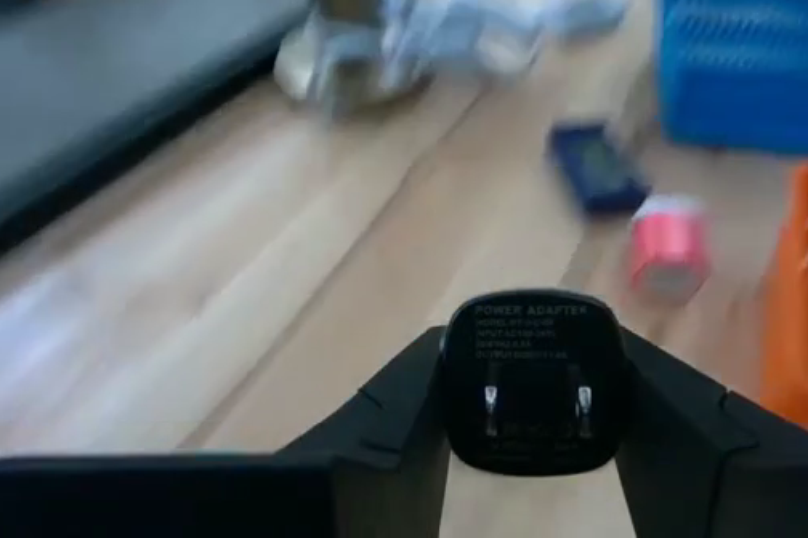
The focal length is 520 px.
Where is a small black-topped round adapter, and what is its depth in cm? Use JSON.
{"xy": [536, 370], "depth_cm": 8.1}
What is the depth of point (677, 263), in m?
0.215
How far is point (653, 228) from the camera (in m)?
0.227
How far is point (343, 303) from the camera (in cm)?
22.5
